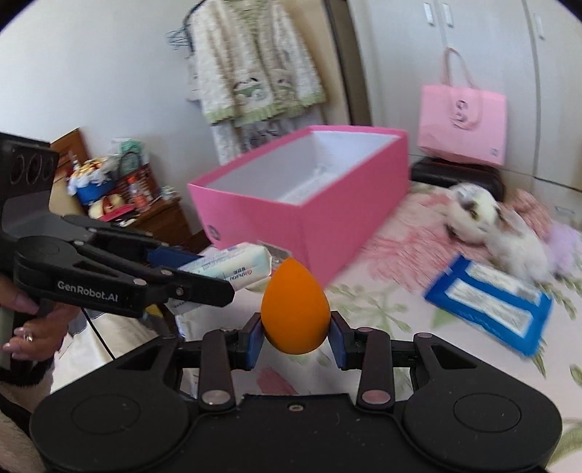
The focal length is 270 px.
To pick up the orange egg-shaped sponge near [295, 316], how wide is it across? [metres] Answer in JSON. -> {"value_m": 0.04}
How far does the orange egg-shaped sponge near [295, 316] lie from the point of view of this shot? [metres] Answer in JSON. -> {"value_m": 0.13}
